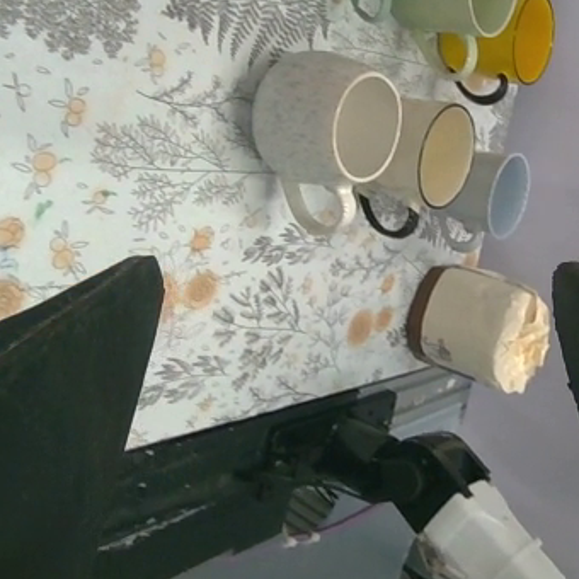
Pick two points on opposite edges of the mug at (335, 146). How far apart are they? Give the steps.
Real size: about 10.4 cm
Edge pixels: (255, 93), (379, 175)
Size in pixels = sqrt((379 - 255)^2 + (175 - 93)^2) = 149 px
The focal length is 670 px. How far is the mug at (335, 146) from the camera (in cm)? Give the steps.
Distance from the camera = focal length * real size / size in pixels = 670 * 10.4 / 149 = 46.8 cm
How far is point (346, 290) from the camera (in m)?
0.63
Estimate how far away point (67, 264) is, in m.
0.40
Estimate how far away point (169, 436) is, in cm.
49.5
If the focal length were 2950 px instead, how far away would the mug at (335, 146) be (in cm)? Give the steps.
Distance from the camera = focal length * real size / size in pixels = 2950 * 10.4 / 149 = 205.9 cm
